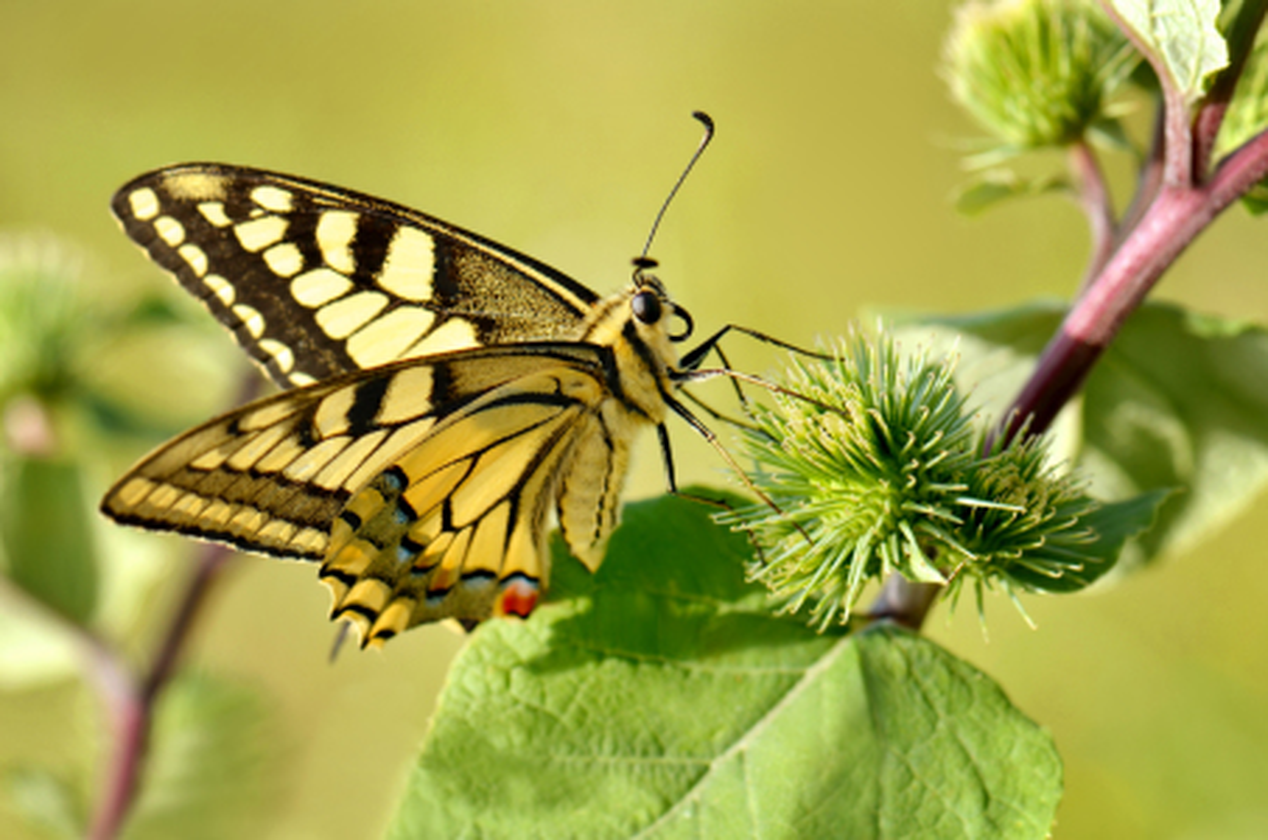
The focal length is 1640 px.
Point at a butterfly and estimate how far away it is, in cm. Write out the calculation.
Location: (398, 393)
Edge pixels: (113, 208), (673, 488)
Apparent size = √((673 − 113)² + (488 − 208)²) = 626 px
True size ≈ 4.7 cm
Distance from the camera = focal length × true size / apparent size = 1640 × 4.7 / 626 = 12.3 cm
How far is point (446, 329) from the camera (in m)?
0.126
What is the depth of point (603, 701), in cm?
10.1
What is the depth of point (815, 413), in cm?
10.2
